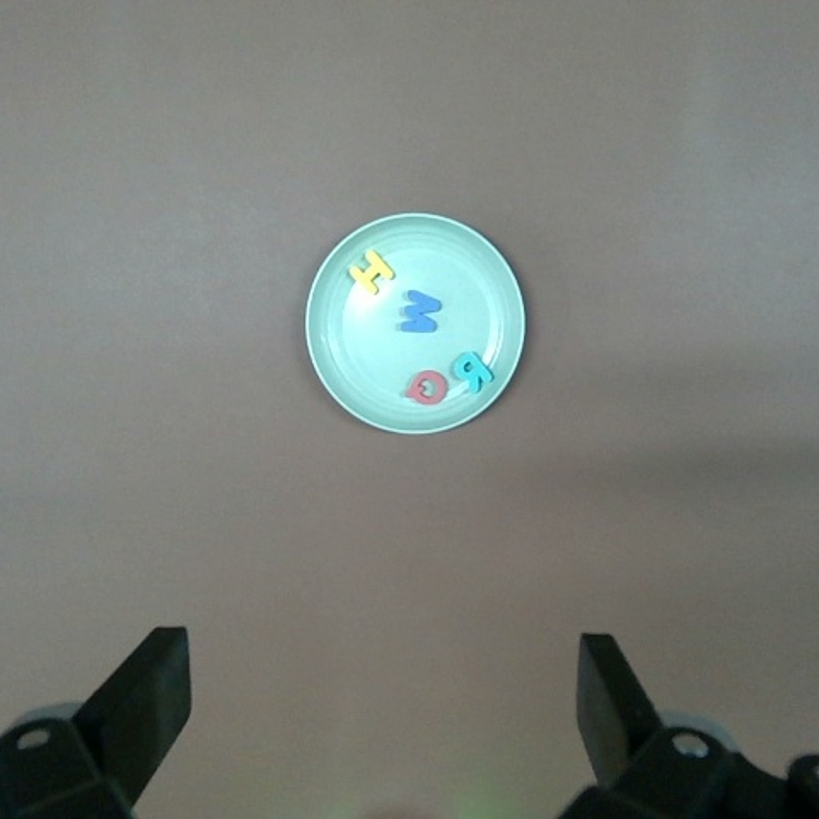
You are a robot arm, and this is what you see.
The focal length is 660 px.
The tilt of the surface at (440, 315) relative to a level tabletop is 2°.
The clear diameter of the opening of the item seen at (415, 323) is 0.187 m.
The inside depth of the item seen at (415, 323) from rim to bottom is 0.018 m.
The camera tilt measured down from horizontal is 81°.
